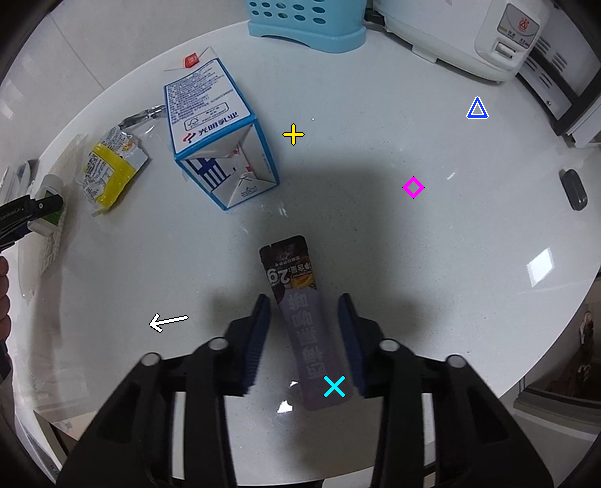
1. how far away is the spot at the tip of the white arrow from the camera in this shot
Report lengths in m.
0.13
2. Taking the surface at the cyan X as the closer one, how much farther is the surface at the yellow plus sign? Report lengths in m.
0.04
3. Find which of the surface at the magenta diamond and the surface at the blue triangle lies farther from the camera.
surface at the blue triangle
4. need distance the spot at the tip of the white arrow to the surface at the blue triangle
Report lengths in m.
0.36
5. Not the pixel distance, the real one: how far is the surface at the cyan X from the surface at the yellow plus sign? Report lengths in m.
0.17
